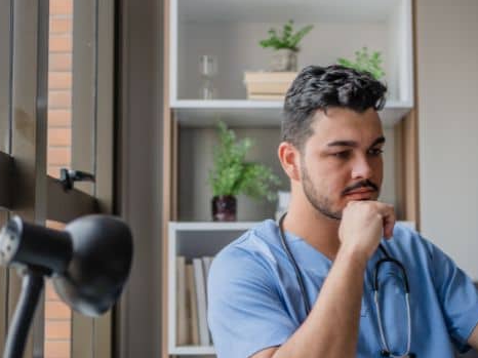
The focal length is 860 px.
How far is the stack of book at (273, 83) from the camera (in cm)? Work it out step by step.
Opposite edges: (243, 76), (296, 76)
True size ≈ 19.6 cm
Apparent size = 296 - 243 = 53 px
Distance = focal length × true size / apparent size = 860 × 19.6 / 53 = 318.0 cm
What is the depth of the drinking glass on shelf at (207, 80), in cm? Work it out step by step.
Opposite edges: (208, 54), (207, 100)
True size ≈ 17.6 cm
Apparent size = √((208 - 207)² + (100 - 54)²) = 46 px
Distance = focal length × true size / apparent size = 860 × 17.6 / 46 = 329.0 cm
